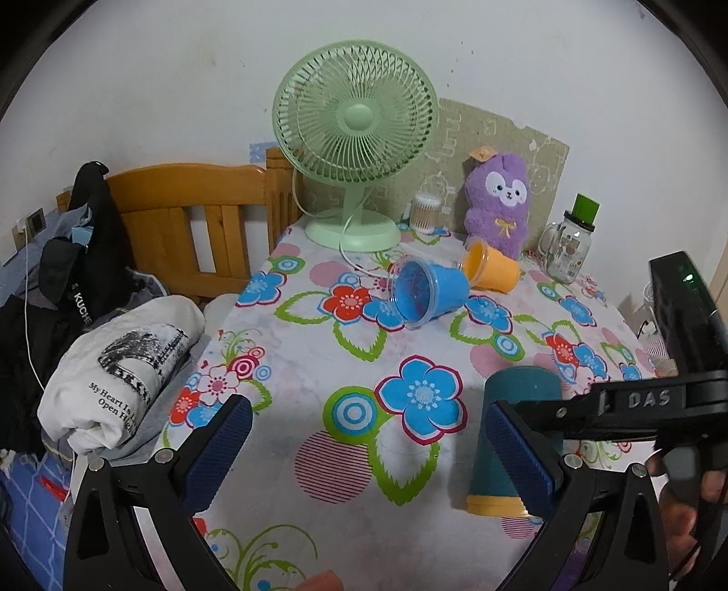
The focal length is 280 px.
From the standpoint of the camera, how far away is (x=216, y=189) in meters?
0.507

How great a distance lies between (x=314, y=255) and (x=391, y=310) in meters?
0.168

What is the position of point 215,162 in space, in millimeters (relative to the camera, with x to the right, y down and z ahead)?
(-341, -348, 495)

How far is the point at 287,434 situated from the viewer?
20.3 cm

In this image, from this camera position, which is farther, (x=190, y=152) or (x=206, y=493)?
(x=190, y=152)

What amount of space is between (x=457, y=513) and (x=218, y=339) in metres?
0.277

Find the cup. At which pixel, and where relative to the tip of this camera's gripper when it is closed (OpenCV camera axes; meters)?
[493, 471], offset (0.080, 0.063, 0.014)

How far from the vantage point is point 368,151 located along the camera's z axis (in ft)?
1.031

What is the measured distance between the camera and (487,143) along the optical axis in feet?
1.498

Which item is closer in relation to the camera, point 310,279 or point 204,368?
point 204,368

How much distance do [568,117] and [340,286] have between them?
2.040ft

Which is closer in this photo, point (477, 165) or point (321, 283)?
point (321, 283)

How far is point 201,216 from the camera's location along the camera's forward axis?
1.863 feet

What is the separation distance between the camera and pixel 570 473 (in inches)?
2.21

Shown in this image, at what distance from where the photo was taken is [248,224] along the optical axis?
0.593 m

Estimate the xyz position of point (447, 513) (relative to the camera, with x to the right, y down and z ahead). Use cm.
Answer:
(5.9, 14.5, 16.4)

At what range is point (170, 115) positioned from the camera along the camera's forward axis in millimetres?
404

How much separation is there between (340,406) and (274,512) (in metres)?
0.106
